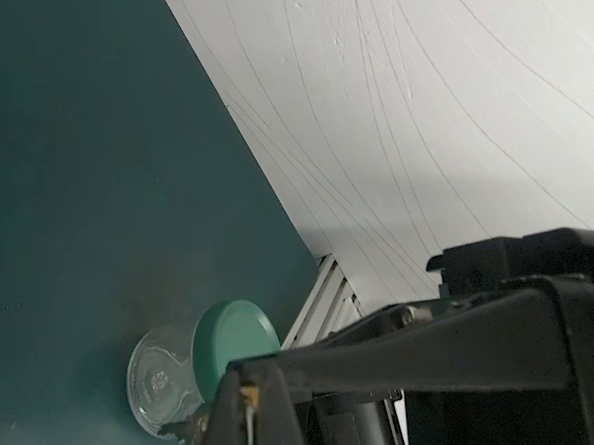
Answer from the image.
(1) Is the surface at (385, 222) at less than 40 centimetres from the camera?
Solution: no
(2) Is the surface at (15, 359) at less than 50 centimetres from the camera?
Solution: yes
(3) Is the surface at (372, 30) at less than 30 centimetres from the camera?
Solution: no
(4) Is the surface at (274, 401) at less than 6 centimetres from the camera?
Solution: no
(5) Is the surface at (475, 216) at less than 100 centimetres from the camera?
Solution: yes
